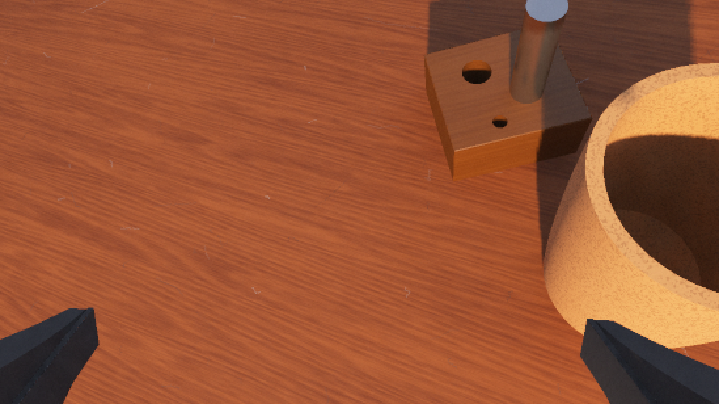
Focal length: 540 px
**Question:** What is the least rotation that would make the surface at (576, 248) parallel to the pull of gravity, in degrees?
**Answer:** 1

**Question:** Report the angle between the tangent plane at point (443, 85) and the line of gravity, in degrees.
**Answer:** 89

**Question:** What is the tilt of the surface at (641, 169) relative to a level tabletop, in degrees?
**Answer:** 87

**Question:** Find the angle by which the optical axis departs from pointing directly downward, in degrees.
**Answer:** 23

